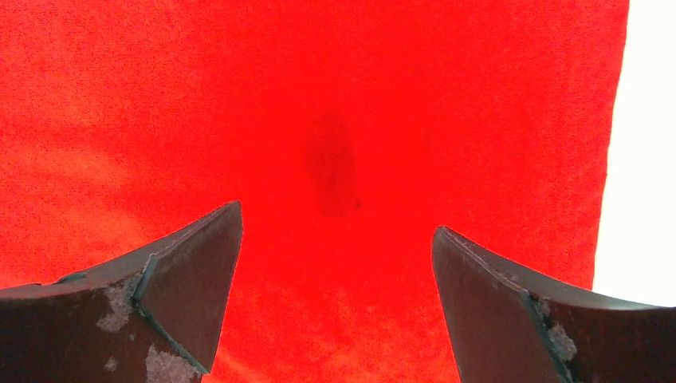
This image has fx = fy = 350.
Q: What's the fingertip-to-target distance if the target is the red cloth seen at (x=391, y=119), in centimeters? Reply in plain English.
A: 6.1 centimeters from the fingertips.
